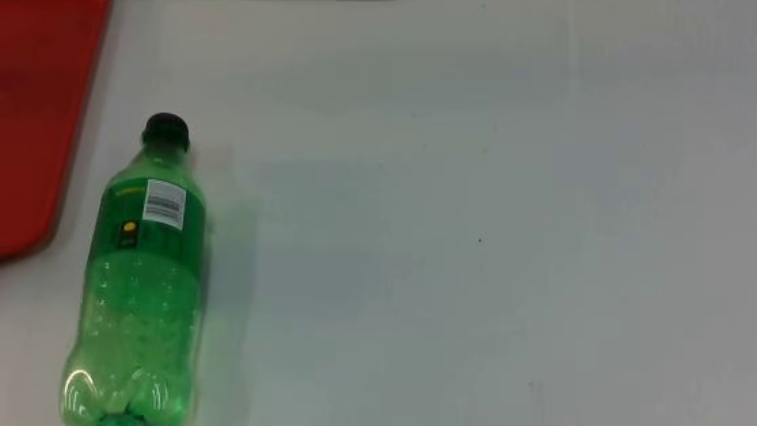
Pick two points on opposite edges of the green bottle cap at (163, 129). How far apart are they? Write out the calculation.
Physical size ≈ 2.7 cm
Endpoints: (146, 126), (187, 134)
Size in pixels = √((187 - 146)² + (134 - 126)²) = 42 px
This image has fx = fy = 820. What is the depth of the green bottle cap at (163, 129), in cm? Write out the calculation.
Depth = focal length · physical size / size in pixels = 820 · 2.7 / 42 = 52.7 cm
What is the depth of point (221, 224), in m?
0.55
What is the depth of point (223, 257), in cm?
53.4
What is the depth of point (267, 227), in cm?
54.9
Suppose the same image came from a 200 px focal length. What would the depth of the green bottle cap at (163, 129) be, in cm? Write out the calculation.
Depth = focal length · physical size / size in pixels = 200 · 2.7 / 42 = 12.9 cm
